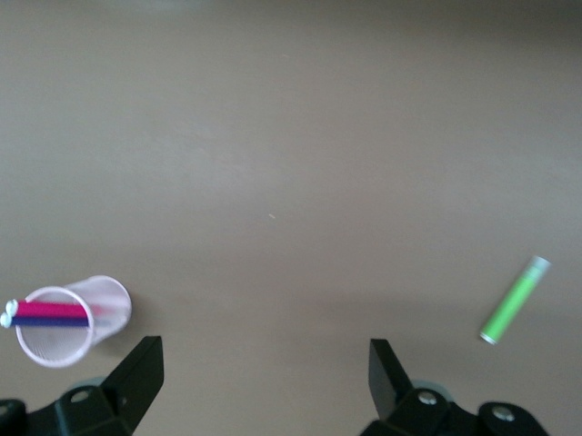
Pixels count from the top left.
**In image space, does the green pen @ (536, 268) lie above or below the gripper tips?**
Above.

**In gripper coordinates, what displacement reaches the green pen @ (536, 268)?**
Right 33.6 cm; down 4.0 cm; forward 29.2 cm.

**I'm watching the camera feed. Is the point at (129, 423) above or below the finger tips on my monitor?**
Below.

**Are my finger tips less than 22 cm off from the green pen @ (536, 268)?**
No.

